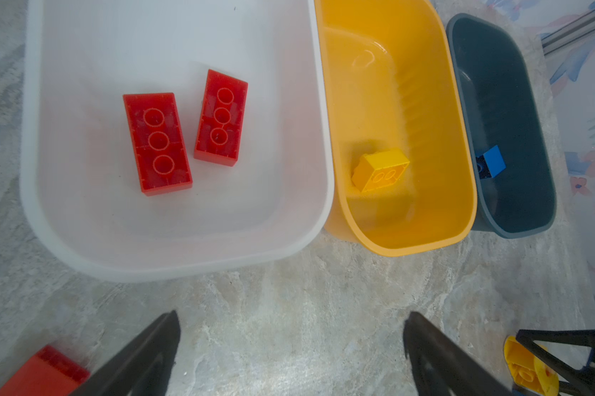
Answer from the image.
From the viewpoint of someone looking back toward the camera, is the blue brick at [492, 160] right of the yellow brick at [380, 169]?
no
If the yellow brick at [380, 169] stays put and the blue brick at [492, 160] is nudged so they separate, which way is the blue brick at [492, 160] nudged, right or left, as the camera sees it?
right
